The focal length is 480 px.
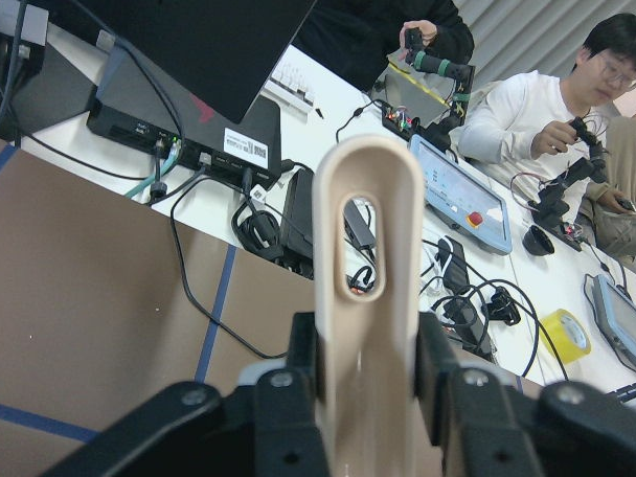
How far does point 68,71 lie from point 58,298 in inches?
15.05

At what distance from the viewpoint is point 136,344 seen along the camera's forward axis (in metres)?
0.444

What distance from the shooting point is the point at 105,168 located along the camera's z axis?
613 millimetres

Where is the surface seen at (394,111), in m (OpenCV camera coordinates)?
(0.180, -0.298, 1.127)

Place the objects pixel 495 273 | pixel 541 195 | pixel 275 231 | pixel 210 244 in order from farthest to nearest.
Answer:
pixel 541 195
pixel 495 273
pixel 275 231
pixel 210 244

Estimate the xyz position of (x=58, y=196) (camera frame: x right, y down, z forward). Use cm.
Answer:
(-26.0, -4.3, 48.8)

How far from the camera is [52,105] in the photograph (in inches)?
24.11

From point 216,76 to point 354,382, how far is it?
0.463 metres

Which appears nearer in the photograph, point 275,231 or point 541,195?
point 275,231

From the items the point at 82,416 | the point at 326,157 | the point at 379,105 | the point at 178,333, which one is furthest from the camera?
the point at 379,105

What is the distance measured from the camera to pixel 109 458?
0.086m

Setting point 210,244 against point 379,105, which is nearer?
point 210,244

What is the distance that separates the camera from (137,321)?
0.458 m

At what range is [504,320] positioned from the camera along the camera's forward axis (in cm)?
86.4

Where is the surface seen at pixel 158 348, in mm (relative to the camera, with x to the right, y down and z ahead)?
(-148, 103, 454)

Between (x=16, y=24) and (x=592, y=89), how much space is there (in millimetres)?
1276

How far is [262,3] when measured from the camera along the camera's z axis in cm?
47.5

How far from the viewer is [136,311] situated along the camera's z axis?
46.4cm

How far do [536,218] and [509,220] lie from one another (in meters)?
0.141

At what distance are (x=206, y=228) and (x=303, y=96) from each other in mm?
416

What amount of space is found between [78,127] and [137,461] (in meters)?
0.634

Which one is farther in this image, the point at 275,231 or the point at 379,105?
the point at 379,105

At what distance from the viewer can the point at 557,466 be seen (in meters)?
0.104
